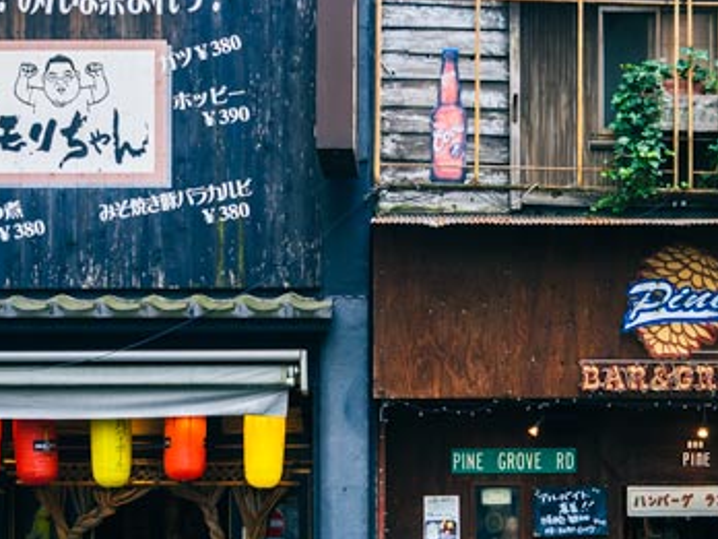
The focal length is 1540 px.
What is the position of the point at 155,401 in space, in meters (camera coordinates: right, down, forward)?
(-1.58, 1.03, 11.98)

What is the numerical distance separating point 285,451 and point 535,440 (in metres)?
2.12

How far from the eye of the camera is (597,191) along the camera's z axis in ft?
42.0

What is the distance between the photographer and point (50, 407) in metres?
12.0

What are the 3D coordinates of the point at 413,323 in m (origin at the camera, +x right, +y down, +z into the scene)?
(0.45, 0.44, 12.53)

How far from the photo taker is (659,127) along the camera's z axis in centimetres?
1257

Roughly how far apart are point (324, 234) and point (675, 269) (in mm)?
2885

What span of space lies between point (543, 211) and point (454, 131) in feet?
3.26

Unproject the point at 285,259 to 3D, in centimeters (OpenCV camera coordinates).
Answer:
(-60, -8, 1268)

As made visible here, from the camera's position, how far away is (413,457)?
42.3 ft

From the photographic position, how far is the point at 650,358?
12.5m

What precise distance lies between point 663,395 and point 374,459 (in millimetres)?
2419

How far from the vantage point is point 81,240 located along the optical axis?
12716mm

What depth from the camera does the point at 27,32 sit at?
12900 mm

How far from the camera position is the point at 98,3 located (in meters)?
12.9

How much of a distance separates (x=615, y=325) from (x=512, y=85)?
220 centimetres

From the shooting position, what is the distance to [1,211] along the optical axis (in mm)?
12735

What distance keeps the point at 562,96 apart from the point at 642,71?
0.78 m
